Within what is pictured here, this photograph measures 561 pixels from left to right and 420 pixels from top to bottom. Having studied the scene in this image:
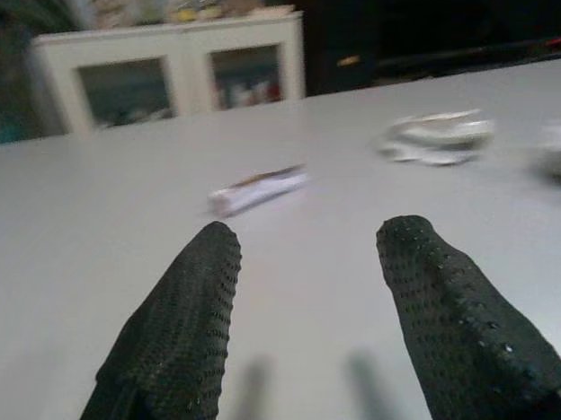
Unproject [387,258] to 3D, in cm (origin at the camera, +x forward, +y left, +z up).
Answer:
(10.0, -3.0, -1.4)

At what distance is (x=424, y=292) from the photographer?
7.6 centimetres

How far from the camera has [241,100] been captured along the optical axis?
1234 millimetres

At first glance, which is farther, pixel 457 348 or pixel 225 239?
pixel 225 239

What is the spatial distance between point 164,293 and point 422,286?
0.053m

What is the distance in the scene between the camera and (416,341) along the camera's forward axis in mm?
80

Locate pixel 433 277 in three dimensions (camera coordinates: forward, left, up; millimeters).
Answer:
(73, -31, -14)

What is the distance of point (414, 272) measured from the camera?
0.082 meters

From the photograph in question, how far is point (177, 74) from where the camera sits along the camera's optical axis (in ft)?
3.549

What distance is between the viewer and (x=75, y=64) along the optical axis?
98.4 cm

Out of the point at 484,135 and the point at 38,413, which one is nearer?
the point at 38,413

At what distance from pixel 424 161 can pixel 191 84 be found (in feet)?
2.888

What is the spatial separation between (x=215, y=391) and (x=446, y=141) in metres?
0.431

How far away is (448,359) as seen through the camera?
0.219 ft

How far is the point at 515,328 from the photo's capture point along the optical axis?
2.35 inches

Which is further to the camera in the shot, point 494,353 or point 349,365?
point 349,365

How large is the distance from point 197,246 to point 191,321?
0.023 metres

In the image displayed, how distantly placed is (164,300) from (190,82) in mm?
1140

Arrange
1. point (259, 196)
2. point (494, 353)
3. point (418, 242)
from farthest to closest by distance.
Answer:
point (259, 196)
point (418, 242)
point (494, 353)

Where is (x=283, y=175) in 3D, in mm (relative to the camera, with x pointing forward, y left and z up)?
(378, -3, 36)

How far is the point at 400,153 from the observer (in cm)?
43.9

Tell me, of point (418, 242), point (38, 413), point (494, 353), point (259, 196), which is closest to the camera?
point (494, 353)

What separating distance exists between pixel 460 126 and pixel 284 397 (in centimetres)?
38.7
